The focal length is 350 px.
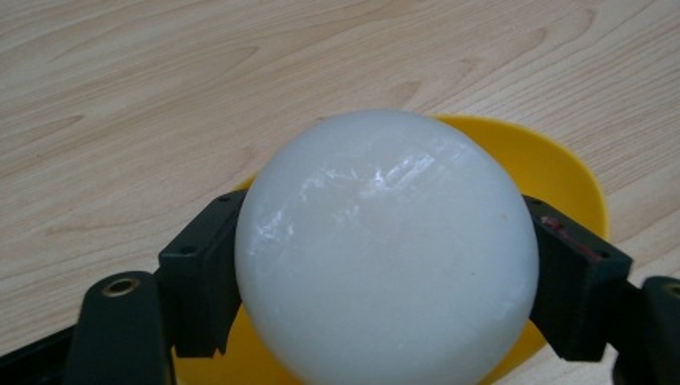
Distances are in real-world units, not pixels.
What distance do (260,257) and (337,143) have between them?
0.026 m

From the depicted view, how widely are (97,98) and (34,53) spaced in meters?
0.055

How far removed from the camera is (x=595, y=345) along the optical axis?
0.068 m

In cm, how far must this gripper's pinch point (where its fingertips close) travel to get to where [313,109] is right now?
8.5

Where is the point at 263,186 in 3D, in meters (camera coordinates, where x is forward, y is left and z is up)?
(0.066, 0.015, 0.001)

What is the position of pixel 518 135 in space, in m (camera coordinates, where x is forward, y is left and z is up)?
(0.108, -0.056, 0.018)

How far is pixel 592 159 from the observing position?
0.538 feet

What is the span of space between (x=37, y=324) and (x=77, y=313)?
0.052ft

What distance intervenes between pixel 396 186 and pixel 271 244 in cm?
2.5

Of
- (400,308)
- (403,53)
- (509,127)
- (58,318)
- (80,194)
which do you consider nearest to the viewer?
(400,308)

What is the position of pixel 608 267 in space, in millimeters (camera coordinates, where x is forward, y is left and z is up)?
(63, -49, -13)

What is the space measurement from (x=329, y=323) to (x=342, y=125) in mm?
37

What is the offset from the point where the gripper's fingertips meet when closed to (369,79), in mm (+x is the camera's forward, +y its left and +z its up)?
(72, -6, 68)

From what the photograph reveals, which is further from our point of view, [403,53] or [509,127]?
[403,53]

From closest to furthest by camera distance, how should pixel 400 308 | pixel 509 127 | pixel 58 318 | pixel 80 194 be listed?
pixel 400 308
pixel 509 127
pixel 58 318
pixel 80 194

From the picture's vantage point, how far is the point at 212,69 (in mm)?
190

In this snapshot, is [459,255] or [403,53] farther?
[403,53]

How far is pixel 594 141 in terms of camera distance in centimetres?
16.8

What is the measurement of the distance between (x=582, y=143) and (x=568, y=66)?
4.8cm

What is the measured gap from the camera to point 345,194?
0.063 metres

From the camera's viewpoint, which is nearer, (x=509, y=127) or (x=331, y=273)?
(x=331, y=273)

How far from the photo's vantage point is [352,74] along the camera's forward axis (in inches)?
7.36

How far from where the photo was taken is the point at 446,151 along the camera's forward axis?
0.066 meters

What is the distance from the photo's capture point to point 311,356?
58 mm

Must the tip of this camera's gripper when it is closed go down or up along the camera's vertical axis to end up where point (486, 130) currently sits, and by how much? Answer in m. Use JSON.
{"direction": "up", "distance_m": 0.027}

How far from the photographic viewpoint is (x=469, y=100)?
0.179m

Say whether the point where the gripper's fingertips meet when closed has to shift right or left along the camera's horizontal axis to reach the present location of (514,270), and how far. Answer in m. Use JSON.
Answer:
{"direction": "right", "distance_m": 0.021}
